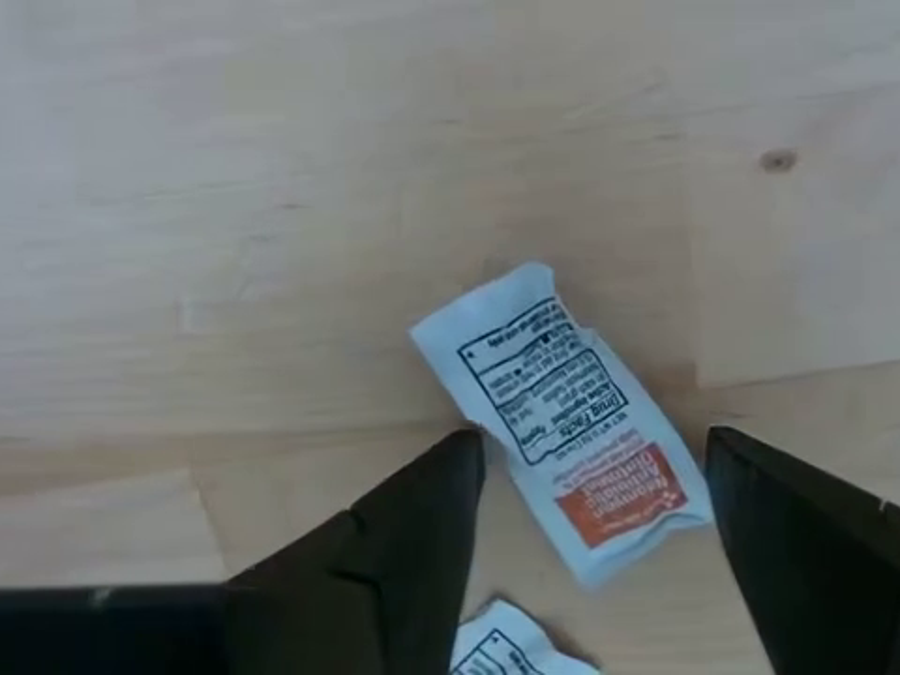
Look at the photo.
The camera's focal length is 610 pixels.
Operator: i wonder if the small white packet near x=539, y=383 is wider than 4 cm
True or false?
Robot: False.
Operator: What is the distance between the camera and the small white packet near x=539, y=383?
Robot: Looks like 10.0 cm.
